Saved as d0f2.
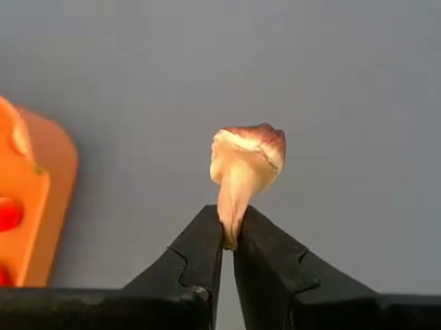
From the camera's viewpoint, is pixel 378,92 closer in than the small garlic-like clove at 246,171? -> nope
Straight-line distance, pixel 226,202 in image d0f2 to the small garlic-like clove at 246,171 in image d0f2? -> 1.1 centimetres
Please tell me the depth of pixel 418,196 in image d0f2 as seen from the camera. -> 21.4 centimetres
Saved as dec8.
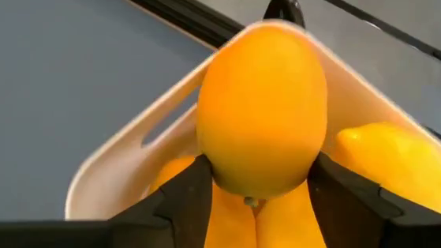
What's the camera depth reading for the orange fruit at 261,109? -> 8.6 centimetres
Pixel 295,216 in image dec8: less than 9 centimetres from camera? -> nope
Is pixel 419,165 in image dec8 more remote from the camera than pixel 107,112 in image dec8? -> nope
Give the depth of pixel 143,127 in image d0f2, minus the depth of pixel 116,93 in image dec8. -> 3.5 centimetres
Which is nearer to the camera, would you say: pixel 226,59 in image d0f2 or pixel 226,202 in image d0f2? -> pixel 226,202 in image d0f2
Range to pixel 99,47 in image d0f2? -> 23.7 centimetres
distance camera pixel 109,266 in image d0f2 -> 24.0 centimetres
